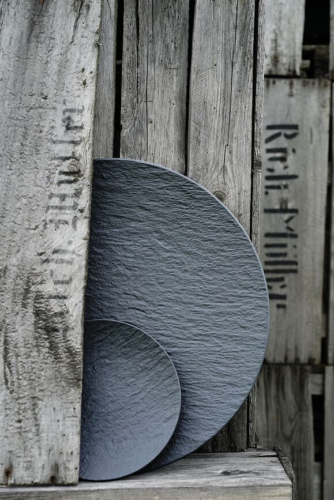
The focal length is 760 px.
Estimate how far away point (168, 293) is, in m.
0.764
